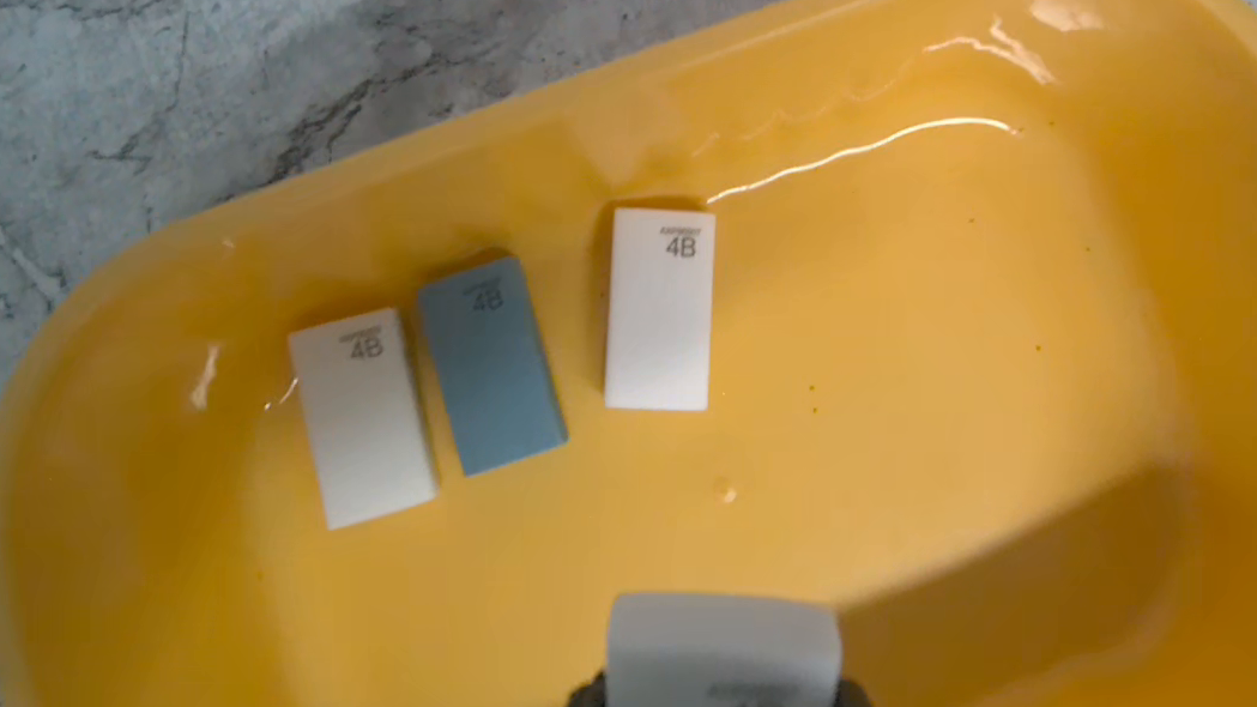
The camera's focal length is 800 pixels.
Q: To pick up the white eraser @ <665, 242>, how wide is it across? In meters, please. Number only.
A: 0.024
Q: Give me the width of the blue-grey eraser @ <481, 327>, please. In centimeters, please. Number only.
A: 2.5
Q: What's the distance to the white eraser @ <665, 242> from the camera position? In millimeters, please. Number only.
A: 189
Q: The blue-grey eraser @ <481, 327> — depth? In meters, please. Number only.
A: 0.187
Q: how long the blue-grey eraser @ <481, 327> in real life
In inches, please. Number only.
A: 1.7
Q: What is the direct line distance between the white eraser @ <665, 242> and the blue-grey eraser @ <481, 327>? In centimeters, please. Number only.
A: 4.7
